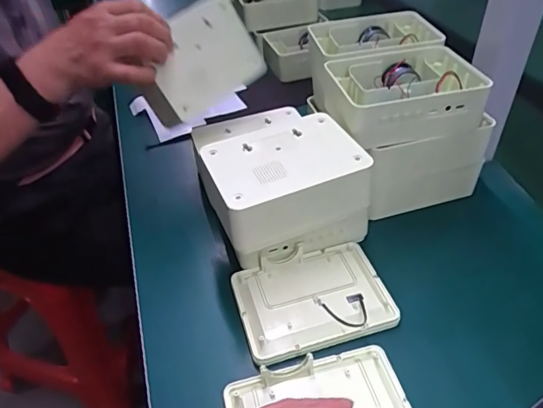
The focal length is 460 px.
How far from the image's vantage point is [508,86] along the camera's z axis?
0.485 metres

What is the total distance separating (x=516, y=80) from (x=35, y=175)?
699mm

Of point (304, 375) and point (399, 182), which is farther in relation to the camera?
point (399, 182)

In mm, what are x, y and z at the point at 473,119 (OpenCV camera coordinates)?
(199, -84, 451)

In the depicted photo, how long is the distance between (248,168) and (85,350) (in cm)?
79.5

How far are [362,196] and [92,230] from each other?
0.502 meters

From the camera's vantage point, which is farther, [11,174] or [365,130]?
[11,174]

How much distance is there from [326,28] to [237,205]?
31.1 centimetres

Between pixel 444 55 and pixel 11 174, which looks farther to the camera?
pixel 11 174

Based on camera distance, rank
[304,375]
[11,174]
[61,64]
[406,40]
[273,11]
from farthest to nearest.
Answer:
[273,11] → [11,174] → [406,40] → [61,64] → [304,375]

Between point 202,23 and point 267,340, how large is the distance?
13.67 inches

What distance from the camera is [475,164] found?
49.2 cm

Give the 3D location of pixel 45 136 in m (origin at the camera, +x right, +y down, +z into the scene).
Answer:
(-0.359, -0.108, 0.726)

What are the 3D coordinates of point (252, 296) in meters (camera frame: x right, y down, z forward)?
(-0.017, 0.085, 0.423)

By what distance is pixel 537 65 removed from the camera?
772 mm

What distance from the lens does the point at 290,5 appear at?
2.690ft

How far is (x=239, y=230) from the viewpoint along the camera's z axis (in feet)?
1.269

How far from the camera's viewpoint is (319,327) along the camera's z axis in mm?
392

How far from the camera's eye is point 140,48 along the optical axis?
452mm

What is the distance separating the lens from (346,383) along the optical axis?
35.4cm

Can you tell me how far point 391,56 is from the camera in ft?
1.620

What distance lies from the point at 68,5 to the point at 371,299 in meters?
0.987

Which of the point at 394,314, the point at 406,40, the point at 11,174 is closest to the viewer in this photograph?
the point at 394,314
